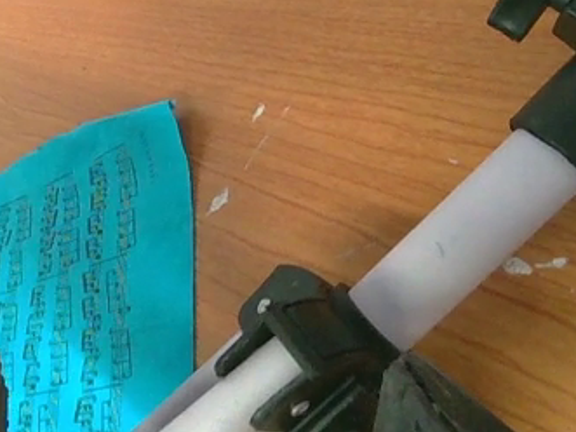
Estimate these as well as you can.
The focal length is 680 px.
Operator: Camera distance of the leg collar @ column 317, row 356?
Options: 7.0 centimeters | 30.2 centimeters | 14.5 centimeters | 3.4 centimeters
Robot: 14.5 centimeters
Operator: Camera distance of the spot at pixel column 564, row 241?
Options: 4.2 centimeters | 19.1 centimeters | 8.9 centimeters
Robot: 19.1 centimeters
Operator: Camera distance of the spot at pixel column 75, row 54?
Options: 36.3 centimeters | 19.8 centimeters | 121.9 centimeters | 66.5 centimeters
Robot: 36.3 centimeters
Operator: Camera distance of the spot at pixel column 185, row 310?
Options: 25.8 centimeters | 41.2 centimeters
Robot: 25.8 centimeters
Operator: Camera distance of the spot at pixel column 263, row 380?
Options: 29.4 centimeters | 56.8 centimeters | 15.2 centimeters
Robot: 15.2 centimeters
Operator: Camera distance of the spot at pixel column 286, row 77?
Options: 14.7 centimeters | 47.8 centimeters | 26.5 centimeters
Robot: 26.5 centimeters
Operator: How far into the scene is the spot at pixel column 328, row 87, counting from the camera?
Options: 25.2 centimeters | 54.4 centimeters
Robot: 25.2 centimeters
